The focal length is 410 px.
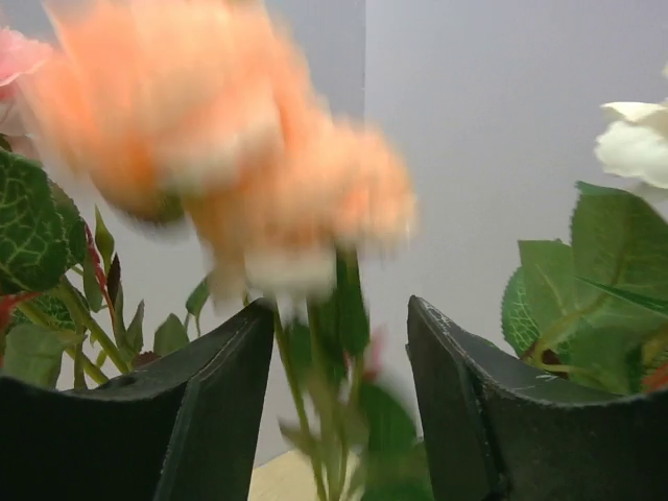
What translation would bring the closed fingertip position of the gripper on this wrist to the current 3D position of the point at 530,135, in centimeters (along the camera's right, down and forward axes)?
(16.7, -12.5, 20.9)

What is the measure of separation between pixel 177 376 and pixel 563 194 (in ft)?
1.160

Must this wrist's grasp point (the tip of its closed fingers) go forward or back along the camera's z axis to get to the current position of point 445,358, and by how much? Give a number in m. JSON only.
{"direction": "back", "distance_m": 0.055}

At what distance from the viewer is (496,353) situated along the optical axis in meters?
0.092

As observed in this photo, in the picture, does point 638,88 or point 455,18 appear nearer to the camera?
point 638,88

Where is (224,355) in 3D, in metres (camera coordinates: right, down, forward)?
(-0.026, 0.022, 0.092)

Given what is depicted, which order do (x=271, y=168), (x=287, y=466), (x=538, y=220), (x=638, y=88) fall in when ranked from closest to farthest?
1. (x=271, y=168)
2. (x=638, y=88)
3. (x=538, y=220)
4. (x=287, y=466)

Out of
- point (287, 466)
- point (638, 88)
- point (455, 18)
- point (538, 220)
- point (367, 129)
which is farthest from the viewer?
point (287, 466)

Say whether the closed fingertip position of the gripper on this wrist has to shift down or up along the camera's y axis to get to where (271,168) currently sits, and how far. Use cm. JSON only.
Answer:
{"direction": "up", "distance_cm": 4.0}

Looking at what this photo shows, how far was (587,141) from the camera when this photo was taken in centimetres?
32.4

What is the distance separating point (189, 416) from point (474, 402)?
1.99 inches

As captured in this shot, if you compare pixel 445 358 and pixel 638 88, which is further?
pixel 638 88

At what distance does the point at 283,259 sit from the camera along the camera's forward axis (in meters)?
0.111

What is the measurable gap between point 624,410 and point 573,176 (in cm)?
34.7

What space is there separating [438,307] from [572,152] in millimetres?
226

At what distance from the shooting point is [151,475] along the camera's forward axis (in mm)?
62

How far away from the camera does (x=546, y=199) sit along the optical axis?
35.8cm

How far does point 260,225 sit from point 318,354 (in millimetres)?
54

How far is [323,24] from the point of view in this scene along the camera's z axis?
474 mm

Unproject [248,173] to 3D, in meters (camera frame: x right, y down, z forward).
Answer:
(-0.023, -0.020, 0.101)

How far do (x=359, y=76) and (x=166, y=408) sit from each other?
52.0 cm

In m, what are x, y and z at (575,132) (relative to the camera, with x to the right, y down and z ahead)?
(0.189, -0.101, 0.329)

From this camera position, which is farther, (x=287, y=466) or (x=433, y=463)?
(x=287, y=466)

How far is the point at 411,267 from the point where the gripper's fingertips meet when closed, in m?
0.374

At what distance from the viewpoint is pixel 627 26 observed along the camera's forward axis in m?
0.291

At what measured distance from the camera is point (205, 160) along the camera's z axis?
0.096 m

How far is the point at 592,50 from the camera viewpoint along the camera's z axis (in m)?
0.311
